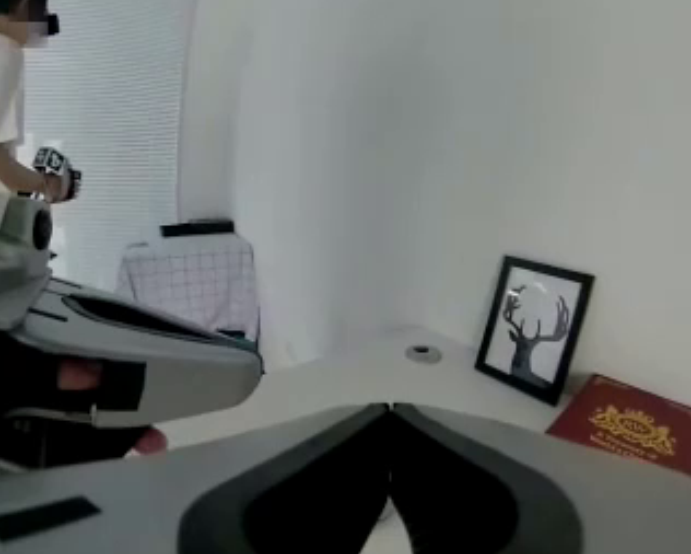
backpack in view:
NO
